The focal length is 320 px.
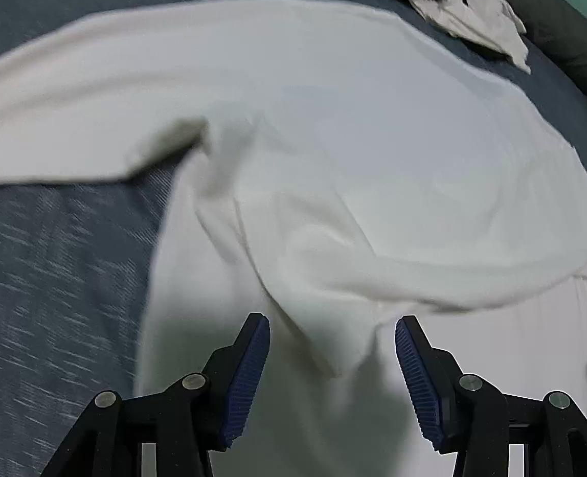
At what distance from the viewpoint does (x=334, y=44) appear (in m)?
0.228

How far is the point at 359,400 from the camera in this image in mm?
133

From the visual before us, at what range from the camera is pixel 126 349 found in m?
0.115

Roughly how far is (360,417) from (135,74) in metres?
0.228

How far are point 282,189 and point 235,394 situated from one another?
106mm

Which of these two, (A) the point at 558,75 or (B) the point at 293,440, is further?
(A) the point at 558,75

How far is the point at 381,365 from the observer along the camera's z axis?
142 mm

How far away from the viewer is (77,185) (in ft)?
0.431

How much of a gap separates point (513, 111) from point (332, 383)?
1.246 feet

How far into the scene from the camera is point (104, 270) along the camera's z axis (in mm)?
124

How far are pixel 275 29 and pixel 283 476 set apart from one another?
11.45 inches

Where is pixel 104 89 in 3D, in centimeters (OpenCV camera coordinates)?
(-11.7, -8.8, 14.9)

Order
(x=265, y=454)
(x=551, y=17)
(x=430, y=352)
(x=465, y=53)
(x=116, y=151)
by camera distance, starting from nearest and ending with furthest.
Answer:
(x=430, y=352)
(x=265, y=454)
(x=116, y=151)
(x=465, y=53)
(x=551, y=17)

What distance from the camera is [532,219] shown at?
22.3cm

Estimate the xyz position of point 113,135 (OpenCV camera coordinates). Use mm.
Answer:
(-96, -53, 140)

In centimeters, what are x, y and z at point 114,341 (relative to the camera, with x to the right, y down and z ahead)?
(-7.8, 4.3, 11.5)

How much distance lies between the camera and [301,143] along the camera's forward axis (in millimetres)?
174

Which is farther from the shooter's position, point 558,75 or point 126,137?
point 558,75

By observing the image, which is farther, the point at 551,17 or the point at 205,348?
the point at 551,17

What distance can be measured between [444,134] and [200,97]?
186 mm

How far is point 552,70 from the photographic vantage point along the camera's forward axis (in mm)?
501

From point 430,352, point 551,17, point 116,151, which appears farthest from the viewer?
point 551,17

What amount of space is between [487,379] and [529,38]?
83.5cm
